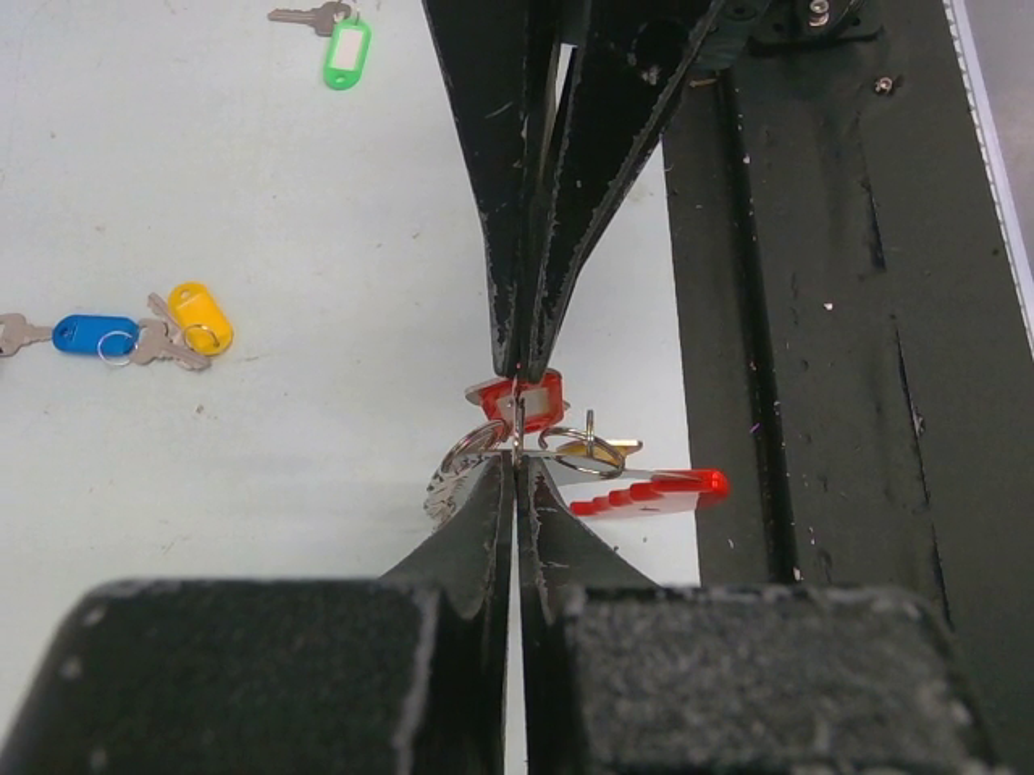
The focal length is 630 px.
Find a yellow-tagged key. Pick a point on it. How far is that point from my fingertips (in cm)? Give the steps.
Where the fingertips would meet: pixel (514, 467), depth ≈ 14.9 cm
Yellow-tagged key: pixel (196, 310), depth ≈ 33.1 cm
Ahead = object depth - fingertip depth = 33.1 - 14.9 = 18.2 cm
Right of the fingertips ≈ -17.0 cm
Down from the fingertips ≈ -6.1 cm
Total distance = √(ahead² + right² + down²) = √(18.2² + (-17.0)² + (-6.1)²) = 25.6 cm
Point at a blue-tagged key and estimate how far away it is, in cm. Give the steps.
Pixel: (88, 335)
Opposite edges: (94, 356), (96, 316)
Span in pixels = √((96 - 94)² + (356 - 316)²) = 40 px
Physical span ≈ 2.2 cm
Distance = focal length × physical span / span in pixels = 630 × 2.2 / 40 = 34.6 cm
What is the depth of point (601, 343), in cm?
31.6
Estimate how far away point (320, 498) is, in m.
0.307
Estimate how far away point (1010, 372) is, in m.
0.292
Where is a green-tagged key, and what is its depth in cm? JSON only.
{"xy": [349, 41], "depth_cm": 37.5}
